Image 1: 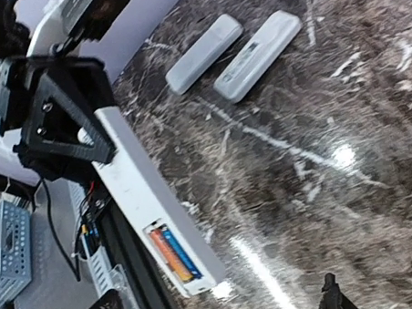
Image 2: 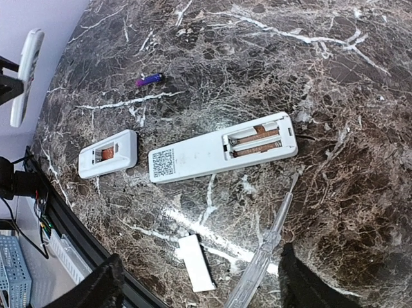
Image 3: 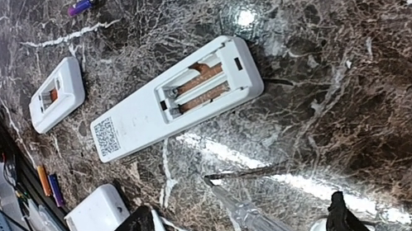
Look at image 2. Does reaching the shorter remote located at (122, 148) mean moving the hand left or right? left
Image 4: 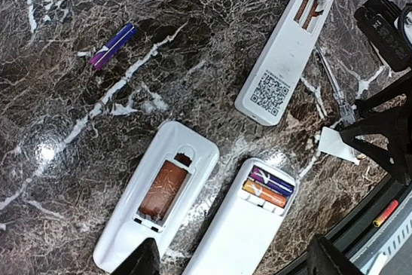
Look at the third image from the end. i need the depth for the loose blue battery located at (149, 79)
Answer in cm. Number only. 27.3
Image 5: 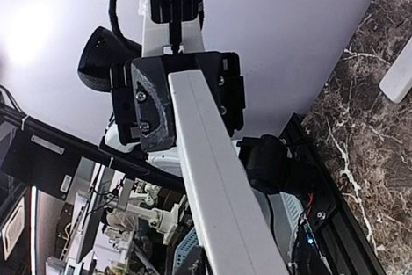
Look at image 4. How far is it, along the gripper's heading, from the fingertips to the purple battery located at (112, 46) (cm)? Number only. 11.7
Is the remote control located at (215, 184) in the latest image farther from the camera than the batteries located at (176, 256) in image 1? No
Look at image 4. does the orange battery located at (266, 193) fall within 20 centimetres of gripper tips Yes
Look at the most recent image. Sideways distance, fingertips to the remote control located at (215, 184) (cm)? 1.1 to the left
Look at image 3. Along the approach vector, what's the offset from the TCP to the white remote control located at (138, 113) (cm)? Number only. 8.7
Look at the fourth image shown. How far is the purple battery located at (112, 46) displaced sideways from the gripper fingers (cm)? 9.0 to the left
